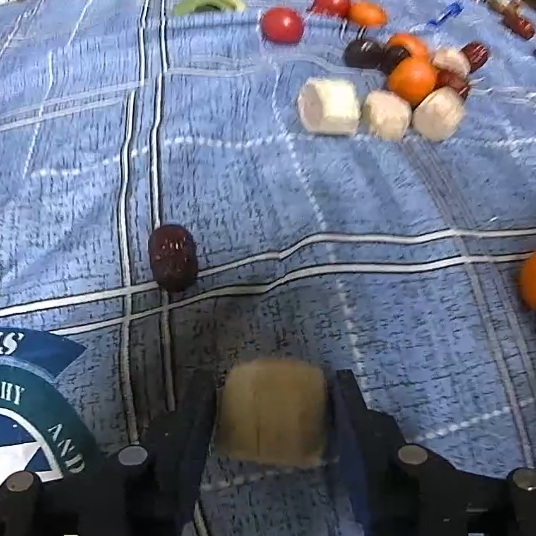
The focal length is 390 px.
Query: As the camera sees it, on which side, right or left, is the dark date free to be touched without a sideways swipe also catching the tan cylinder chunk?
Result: left
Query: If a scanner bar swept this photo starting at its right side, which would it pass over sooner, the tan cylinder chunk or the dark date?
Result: the tan cylinder chunk
